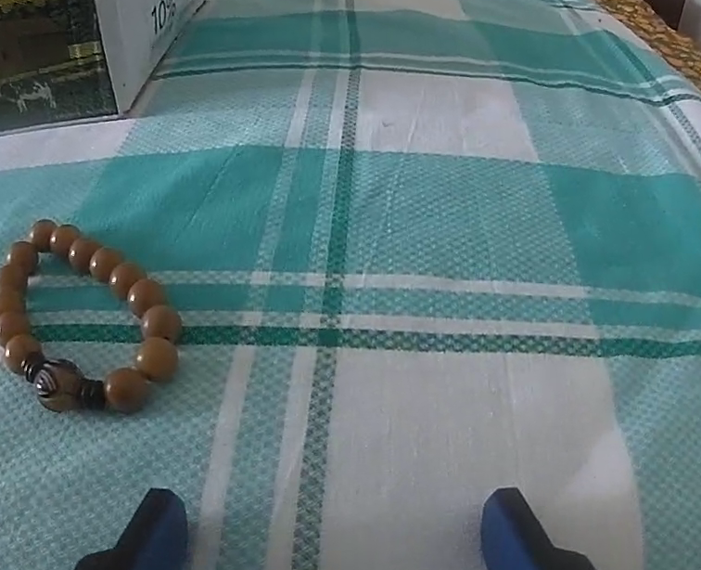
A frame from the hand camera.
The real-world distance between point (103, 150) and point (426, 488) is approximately 0.184 m.
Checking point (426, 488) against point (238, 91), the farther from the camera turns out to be point (238, 91).
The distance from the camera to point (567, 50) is 0.304 m.
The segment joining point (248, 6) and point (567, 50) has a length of 0.205 m.
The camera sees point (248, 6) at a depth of 0.345 m.
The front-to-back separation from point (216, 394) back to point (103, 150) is 0.082 m.
